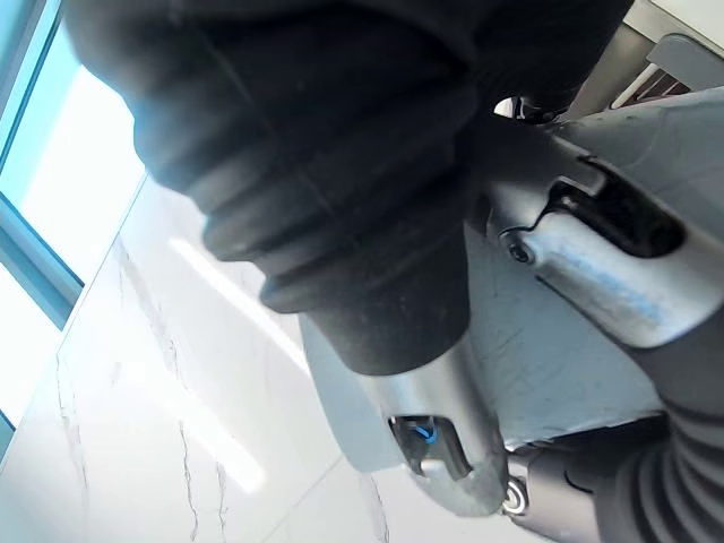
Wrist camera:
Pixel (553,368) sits 81 millimetres from the camera.
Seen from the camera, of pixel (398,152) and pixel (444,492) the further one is pixel (444,492).
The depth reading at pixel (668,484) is 65 millimetres.
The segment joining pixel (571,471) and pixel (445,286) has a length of 61 millimetres.
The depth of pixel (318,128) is 49 millimetres.
